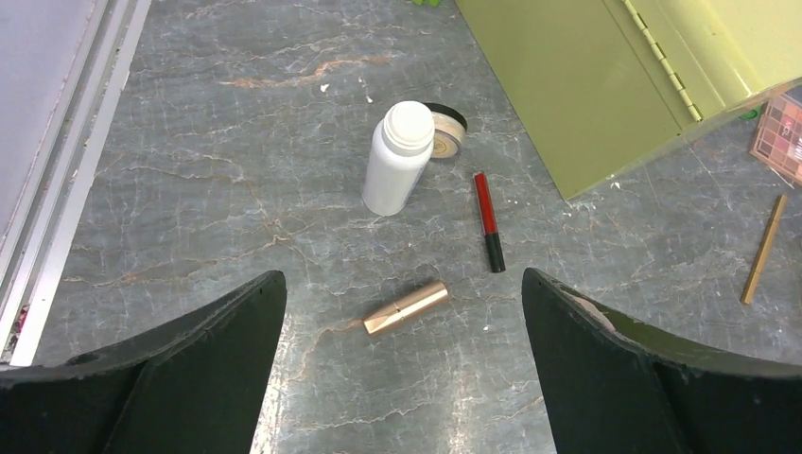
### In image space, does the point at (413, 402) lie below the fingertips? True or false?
True.

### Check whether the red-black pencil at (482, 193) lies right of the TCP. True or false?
True.

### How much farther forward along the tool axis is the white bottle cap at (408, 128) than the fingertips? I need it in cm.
13.3 cm.

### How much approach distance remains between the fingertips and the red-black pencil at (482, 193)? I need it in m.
0.206 m.

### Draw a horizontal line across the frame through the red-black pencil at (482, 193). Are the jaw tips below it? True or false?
True.

